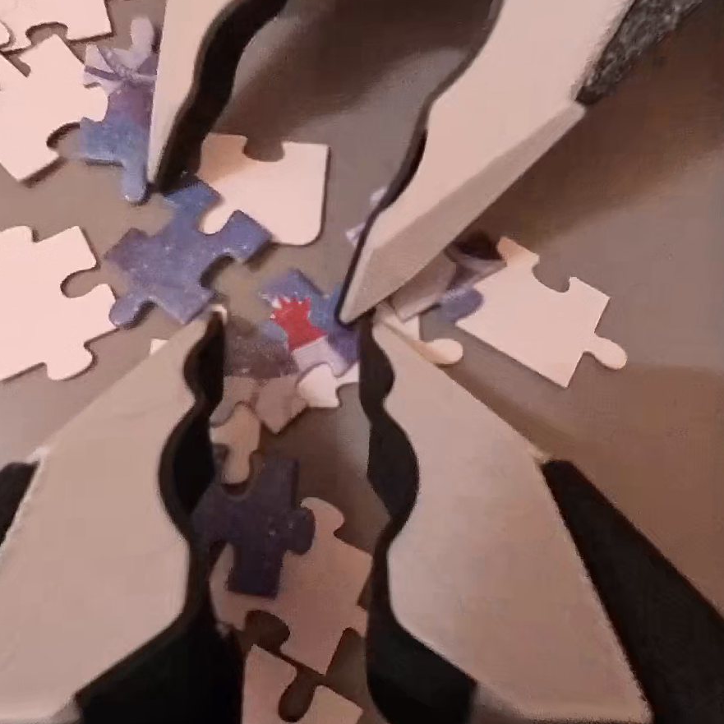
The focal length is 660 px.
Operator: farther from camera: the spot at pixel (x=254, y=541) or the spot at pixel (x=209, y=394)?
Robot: spot at pixel (x=254, y=541)
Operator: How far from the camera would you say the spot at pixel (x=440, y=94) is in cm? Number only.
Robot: 12.6
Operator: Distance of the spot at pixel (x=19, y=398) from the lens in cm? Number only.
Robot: 14.2
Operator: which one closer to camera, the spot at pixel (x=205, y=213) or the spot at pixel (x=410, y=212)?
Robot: spot at pixel (x=410, y=212)
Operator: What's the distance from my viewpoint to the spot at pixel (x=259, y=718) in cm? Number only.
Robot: 13.6
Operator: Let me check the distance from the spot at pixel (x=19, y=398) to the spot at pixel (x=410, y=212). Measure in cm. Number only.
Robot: 9.5
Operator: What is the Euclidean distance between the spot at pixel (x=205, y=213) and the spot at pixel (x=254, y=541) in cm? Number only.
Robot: 8.0
